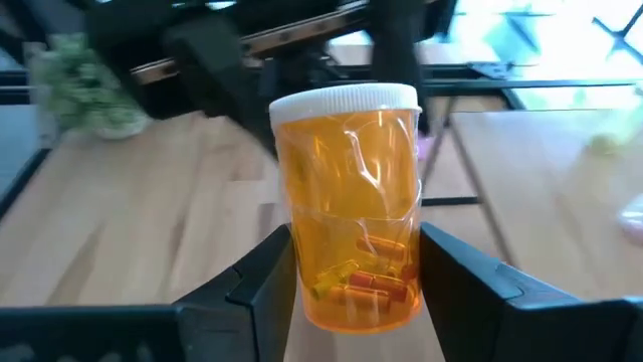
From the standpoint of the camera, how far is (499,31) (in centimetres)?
257.1

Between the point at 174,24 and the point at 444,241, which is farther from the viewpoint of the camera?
the point at 174,24

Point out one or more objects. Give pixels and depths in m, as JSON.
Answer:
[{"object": "orange pill bottle", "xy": [354, 206], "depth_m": 0.087}]

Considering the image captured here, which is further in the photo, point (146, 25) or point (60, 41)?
point (60, 41)

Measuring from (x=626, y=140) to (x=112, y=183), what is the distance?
57.0 cm

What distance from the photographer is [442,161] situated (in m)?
0.477

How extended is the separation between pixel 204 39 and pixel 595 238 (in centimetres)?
27.8

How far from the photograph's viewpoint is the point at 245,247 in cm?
38.1

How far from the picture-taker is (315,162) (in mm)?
87

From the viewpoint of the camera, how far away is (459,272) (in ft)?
0.243

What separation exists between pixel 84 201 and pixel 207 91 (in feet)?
1.232

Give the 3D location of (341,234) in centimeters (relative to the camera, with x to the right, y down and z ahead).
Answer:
(0.3, 1.4, 8.8)

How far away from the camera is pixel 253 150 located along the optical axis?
0.485 m

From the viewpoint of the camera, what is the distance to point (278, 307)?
0.253 feet

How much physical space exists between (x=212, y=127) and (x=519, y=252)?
1.486 feet

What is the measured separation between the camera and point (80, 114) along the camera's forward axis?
0.404 meters

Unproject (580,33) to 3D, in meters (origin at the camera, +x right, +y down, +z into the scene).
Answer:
(2.004, -1.181, 2.559)

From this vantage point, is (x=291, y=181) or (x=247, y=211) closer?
(x=291, y=181)
